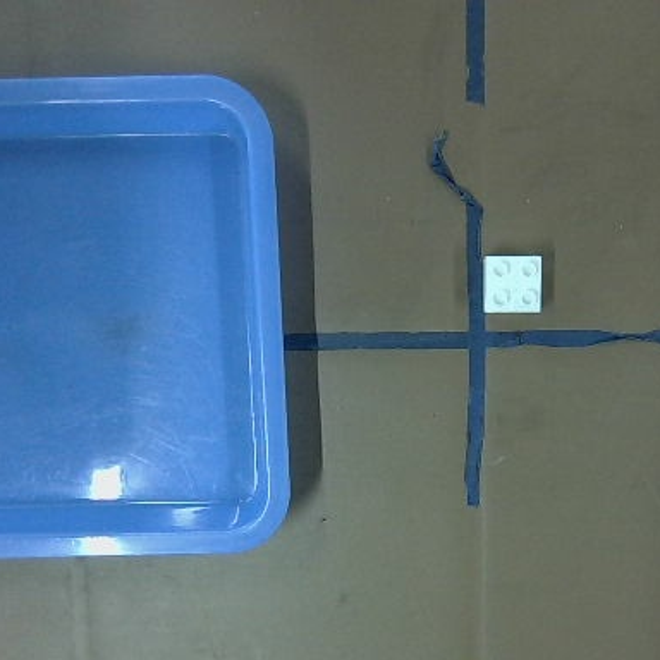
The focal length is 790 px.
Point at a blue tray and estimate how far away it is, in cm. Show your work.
Position in the image: (83, 342)
Edge pixels: (75, 80), (86, 554)
Size in the image = √((86 - 75)² + (554 - 80)²) = 474 px
Real size ≈ 26.3 cm
Depth = focal length · real size / size in the image = 790 · 26.3 / 474 = 43.8 cm
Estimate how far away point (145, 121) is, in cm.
44.4
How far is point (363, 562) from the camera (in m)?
0.495
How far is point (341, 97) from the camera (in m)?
0.454
